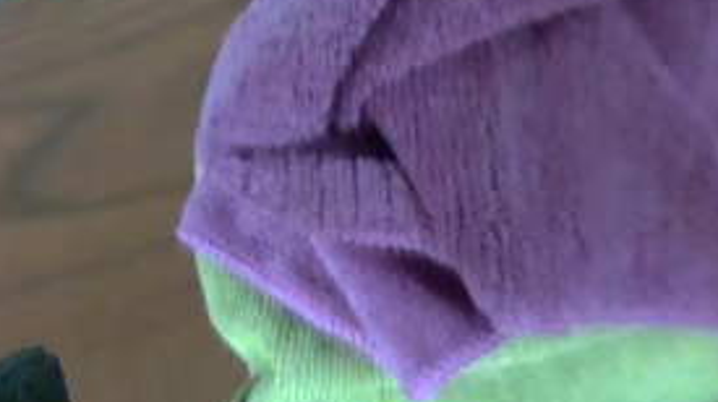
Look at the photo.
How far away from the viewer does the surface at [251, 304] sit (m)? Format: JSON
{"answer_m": 0.219}
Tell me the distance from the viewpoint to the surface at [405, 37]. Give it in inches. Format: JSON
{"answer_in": 7.8}
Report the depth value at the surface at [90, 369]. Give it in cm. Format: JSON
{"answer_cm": 31.4}
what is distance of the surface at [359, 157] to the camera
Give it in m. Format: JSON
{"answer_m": 0.197}
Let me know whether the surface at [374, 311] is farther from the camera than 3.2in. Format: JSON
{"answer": true}
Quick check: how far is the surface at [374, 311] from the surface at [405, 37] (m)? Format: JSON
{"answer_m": 0.063}
